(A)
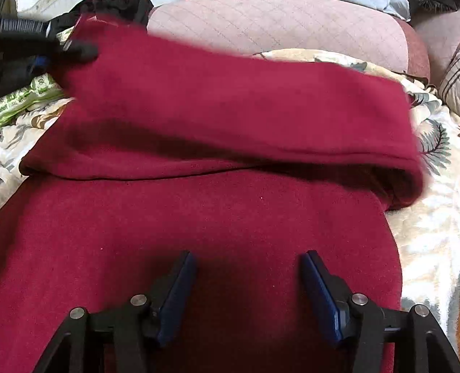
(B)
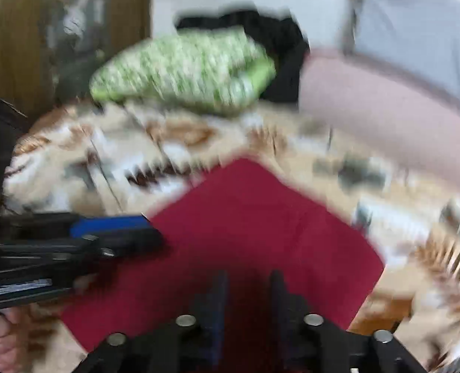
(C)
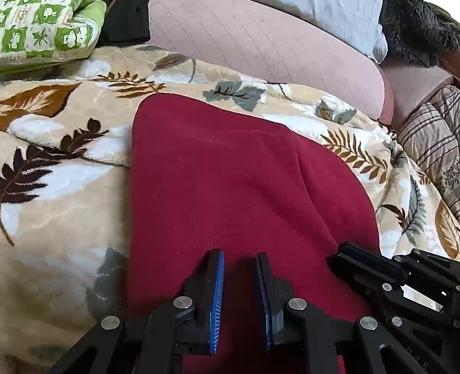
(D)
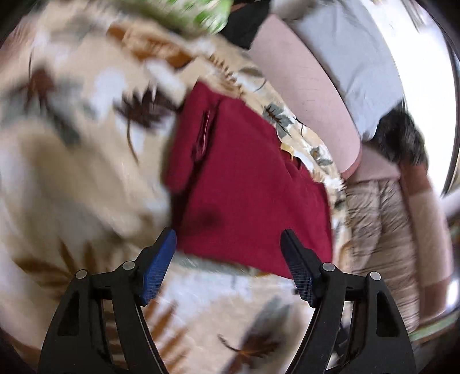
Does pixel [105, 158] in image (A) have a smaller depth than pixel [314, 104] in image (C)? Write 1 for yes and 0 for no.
1
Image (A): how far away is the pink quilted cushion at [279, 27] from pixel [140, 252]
476 mm
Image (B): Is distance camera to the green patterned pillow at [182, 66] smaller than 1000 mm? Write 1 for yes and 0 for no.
1
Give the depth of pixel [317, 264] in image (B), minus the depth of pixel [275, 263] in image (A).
60 mm
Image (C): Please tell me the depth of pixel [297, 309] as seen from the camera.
73 mm
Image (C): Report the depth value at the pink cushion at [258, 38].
400 mm
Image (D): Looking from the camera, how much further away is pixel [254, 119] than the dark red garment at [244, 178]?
102 mm
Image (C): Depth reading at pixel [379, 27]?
522 mm
